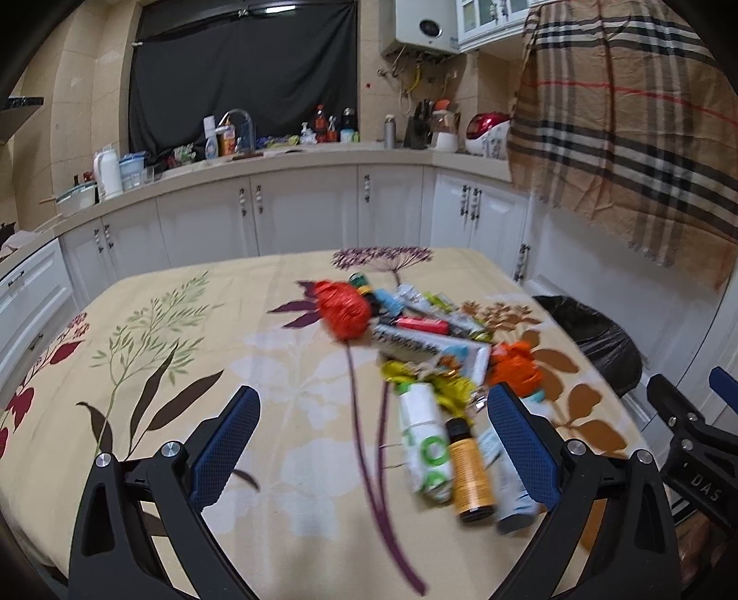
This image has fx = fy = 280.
> Estimate depth: pixel (256, 463).
(a) 82 mm
(b) 163 mm
(c) 324 mm
b
> How much greater is the camera distance to pixel (541, 193) than to pixel (504, 399)?
(a) 292 mm
(b) 463 mm
b
> camera to pixel (545, 301) distance pls
(a) 1042 mm
(b) 240 mm
(c) 115 mm
(d) 500 mm
d
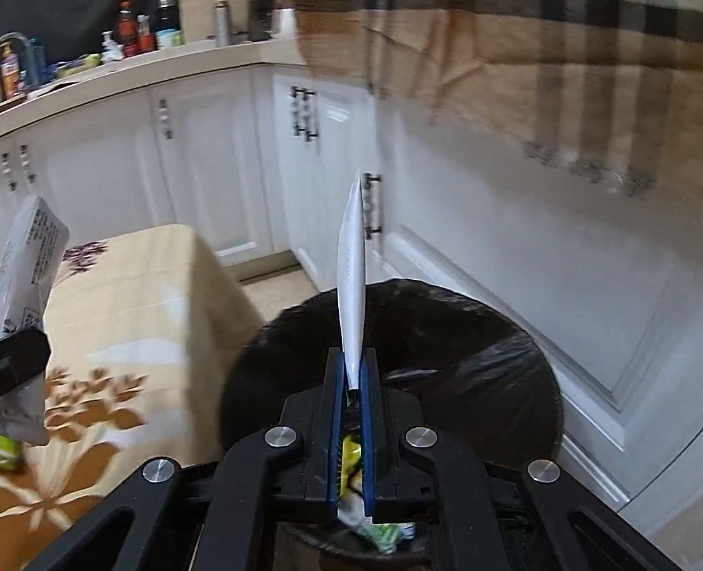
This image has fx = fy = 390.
> Estimate depth: pixel (126, 3).
(a) 1060 mm
(b) 2629 mm
(c) 4142 mm
(d) 1669 mm
a
> How much greater is the camera distance to pixel (31, 184) than to pixel (59, 439)?
(a) 644 mm
(b) 1035 mm
a
> camera to pixel (427, 459) distance pls
(a) 237 mm
(b) 132 mm
(c) 73 mm
c
